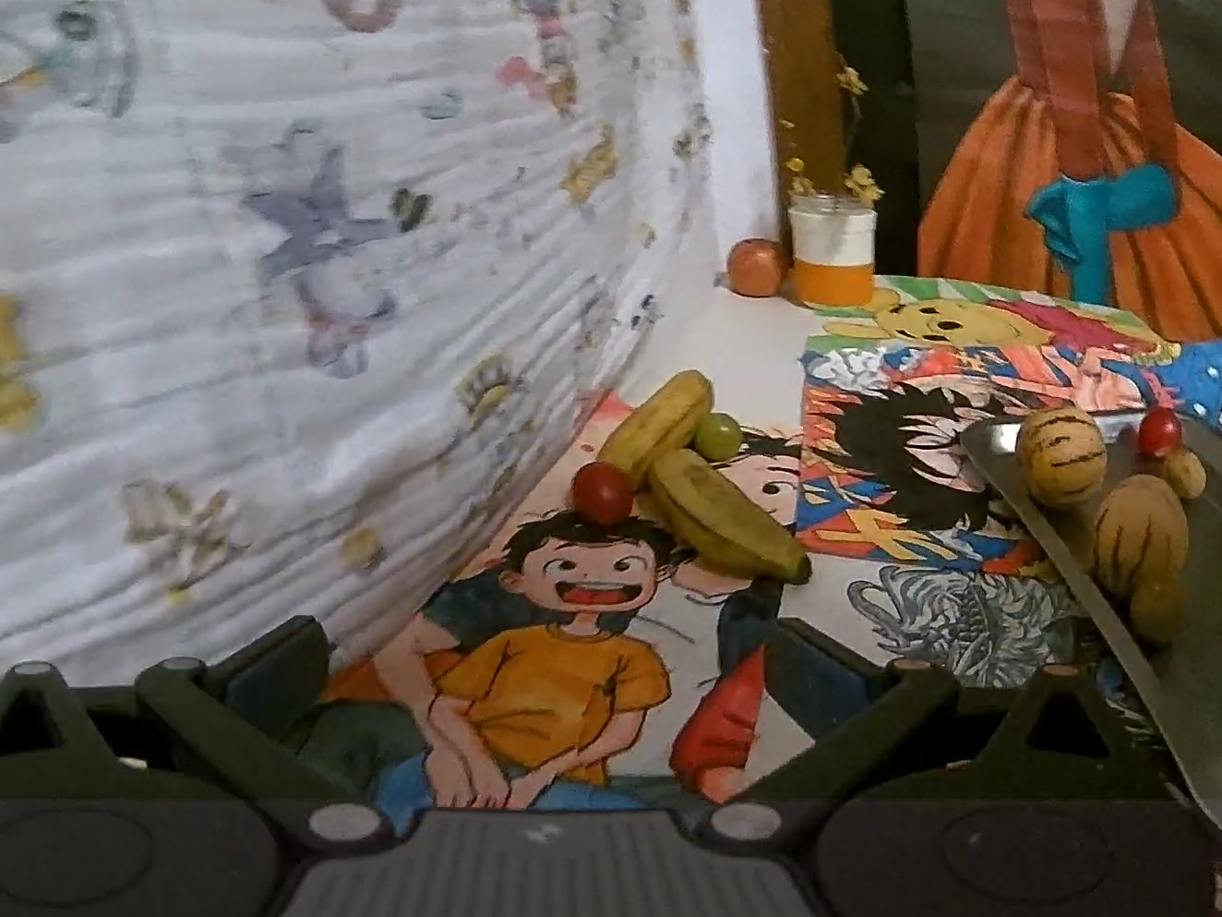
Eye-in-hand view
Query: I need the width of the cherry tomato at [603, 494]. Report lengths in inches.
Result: around 1.1 in
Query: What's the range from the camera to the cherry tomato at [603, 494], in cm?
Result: around 31.4 cm
